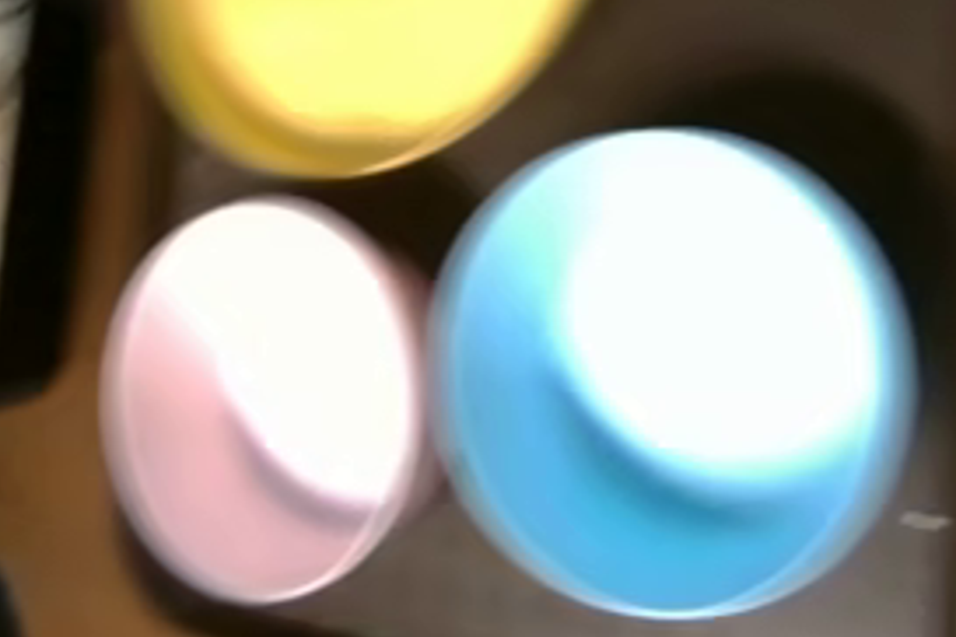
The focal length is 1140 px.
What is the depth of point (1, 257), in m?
0.430
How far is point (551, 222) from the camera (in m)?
0.315
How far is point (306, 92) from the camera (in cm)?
39.4
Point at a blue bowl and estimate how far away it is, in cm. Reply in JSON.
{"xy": [649, 537], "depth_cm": 30.6}
